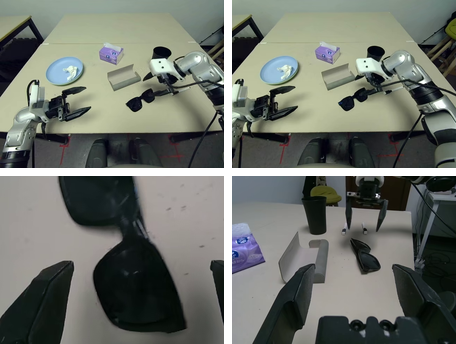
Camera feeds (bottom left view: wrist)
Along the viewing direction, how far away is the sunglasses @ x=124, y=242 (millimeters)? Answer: 172 millimeters
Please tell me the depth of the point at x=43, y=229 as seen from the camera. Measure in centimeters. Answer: 18.5 centimeters
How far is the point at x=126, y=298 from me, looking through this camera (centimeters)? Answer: 17.7 centimeters
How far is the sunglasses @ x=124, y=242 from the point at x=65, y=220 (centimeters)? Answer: 4.6 centimeters
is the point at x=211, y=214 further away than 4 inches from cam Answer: yes
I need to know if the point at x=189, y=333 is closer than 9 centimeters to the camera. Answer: no
